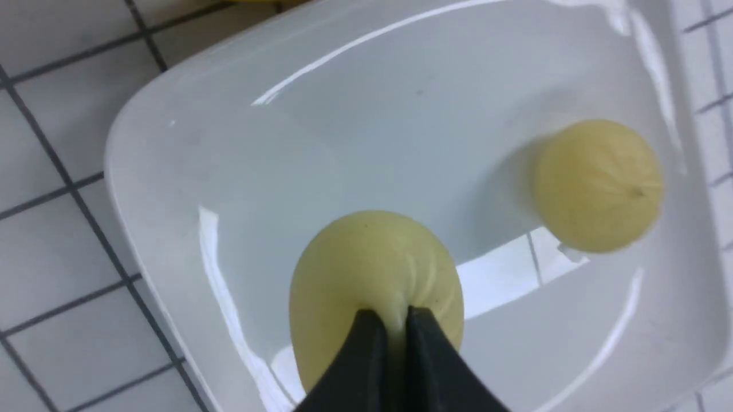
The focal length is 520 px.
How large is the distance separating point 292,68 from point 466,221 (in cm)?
9.3

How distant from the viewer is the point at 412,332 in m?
0.10

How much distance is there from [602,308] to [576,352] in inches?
0.97

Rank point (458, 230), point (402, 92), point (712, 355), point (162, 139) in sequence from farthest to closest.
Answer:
point (712, 355)
point (458, 230)
point (402, 92)
point (162, 139)

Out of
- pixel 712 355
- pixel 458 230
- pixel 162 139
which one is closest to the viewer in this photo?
pixel 162 139

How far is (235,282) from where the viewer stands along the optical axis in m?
0.19

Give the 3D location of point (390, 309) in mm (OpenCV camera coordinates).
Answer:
(5, 21, 112)

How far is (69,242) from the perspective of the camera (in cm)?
17.9

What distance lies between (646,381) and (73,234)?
282mm

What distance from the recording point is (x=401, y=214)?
20.3cm

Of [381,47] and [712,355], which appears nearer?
[381,47]

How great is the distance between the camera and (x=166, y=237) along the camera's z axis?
0.18m

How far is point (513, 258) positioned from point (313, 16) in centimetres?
13.0

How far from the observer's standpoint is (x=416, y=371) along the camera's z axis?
0.09 meters

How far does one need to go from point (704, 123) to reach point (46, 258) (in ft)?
0.94

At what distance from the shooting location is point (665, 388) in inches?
11.19

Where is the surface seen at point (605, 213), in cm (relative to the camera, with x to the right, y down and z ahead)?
(8.6, 0.0, 19.0)

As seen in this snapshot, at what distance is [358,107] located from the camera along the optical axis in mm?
191

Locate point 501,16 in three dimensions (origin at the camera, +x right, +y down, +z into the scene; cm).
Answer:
(5.0, -7.4, 19.7)

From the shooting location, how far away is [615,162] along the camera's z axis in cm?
18.8

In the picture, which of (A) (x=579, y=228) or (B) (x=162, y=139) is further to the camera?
(A) (x=579, y=228)

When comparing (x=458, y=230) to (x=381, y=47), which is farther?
(x=458, y=230)
